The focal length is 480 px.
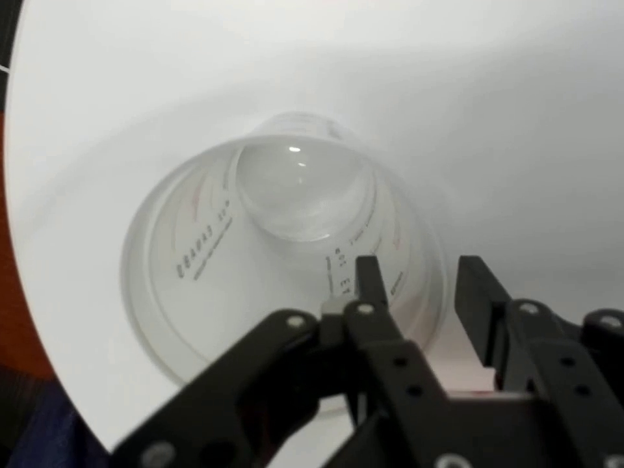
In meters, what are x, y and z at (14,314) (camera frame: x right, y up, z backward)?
(-0.665, -0.182, -1.098)

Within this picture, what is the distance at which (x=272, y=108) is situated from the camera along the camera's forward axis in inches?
9.11

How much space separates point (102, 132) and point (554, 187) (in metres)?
0.229

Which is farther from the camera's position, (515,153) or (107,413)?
(107,413)

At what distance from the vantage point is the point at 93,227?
0.257m

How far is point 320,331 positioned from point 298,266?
0.448 feet

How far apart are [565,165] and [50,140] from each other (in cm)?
25.7

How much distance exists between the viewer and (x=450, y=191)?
0.806ft

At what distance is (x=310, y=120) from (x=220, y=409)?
0.548ft

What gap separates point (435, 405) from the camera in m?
0.083

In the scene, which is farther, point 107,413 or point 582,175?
point 107,413

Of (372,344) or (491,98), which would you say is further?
(491,98)

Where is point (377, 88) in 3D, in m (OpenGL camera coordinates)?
(0.032, 0.070, -0.227)

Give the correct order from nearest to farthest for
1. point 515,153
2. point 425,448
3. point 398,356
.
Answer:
point 425,448, point 398,356, point 515,153

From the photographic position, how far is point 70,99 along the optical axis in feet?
0.756

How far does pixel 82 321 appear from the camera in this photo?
0.278m

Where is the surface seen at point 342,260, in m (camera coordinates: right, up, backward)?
(0.017, -0.015, -0.258)

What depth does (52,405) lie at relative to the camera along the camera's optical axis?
1.573ft

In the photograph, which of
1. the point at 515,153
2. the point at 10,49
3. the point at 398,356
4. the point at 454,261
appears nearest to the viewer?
the point at 398,356

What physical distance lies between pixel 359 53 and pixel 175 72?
0.284 ft

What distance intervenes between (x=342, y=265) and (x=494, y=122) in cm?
10.6

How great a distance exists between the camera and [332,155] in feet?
0.777

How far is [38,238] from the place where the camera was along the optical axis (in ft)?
0.847
